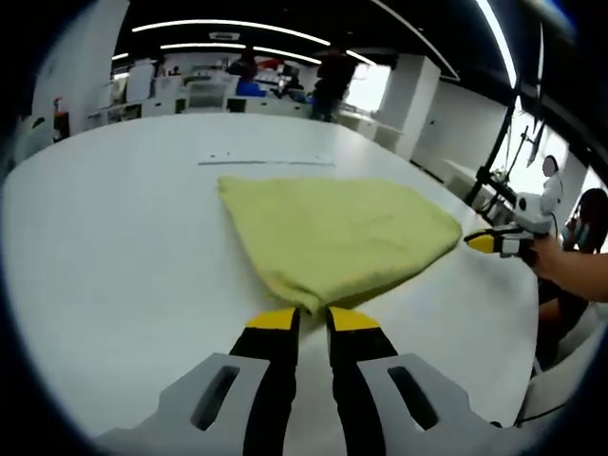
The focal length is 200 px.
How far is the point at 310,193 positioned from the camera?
27.8cm

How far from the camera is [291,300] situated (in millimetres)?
132

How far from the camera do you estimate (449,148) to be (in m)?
3.469

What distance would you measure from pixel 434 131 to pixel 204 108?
452.1 cm

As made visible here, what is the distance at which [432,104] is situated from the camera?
346.1 centimetres

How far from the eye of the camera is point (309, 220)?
0.229m

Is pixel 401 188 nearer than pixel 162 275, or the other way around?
pixel 162 275

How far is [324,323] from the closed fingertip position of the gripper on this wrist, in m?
0.032

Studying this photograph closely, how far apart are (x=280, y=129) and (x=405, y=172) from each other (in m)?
0.415

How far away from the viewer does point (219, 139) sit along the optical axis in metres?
0.415

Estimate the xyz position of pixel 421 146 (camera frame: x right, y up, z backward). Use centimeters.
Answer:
(259.2, 187.8, -403.5)

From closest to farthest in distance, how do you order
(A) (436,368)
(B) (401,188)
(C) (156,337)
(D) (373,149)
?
(C) (156,337)
(A) (436,368)
(B) (401,188)
(D) (373,149)

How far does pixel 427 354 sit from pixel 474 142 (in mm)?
4734

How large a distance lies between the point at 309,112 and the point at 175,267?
7.930ft

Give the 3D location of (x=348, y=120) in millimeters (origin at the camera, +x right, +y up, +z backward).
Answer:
(524, 1537, -2626)

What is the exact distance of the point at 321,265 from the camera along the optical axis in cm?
17.3

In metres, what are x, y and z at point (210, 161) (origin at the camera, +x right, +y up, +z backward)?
(-0.176, 0.112, -0.307)

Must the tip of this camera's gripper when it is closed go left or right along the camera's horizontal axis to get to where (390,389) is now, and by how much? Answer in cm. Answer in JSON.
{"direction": "right", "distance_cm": 2.9}

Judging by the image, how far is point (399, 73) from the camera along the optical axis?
2.943m

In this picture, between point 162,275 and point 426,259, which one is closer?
point 162,275

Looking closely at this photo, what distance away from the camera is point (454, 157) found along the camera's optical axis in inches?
135.18

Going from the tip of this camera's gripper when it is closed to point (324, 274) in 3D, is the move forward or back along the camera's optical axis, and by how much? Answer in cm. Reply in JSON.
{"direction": "forward", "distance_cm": 3.8}

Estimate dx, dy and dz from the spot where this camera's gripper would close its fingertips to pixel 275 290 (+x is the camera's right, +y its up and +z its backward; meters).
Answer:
(-0.024, 0.004, -0.015)

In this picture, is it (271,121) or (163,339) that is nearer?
(163,339)

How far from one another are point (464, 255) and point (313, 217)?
267mm

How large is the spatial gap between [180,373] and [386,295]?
0.184 m

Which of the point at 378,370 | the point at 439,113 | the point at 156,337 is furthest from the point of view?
the point at 439,113
